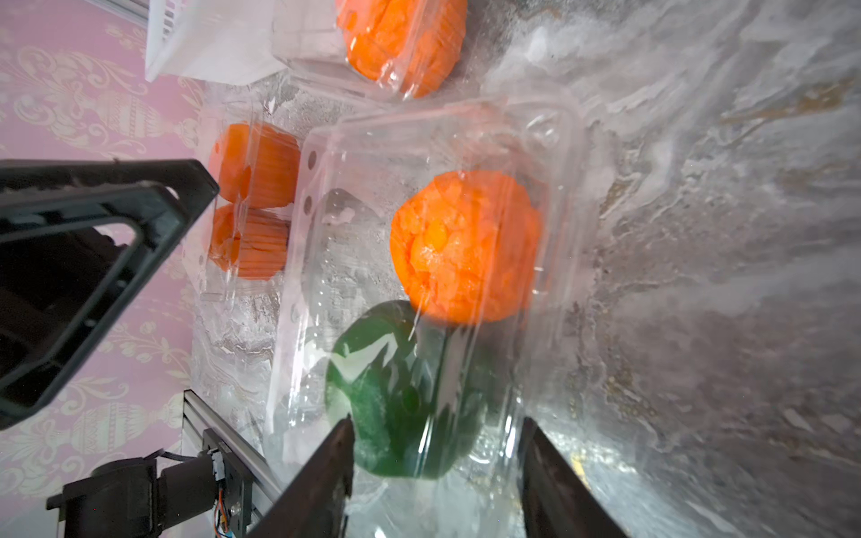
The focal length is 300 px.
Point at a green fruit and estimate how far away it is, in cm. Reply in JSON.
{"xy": [408, 374], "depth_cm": 11.0}
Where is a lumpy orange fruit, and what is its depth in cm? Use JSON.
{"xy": [467, 227], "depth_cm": 10.9}
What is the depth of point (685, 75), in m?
0.107
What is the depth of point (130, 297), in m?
0.109
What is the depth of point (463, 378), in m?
0.113
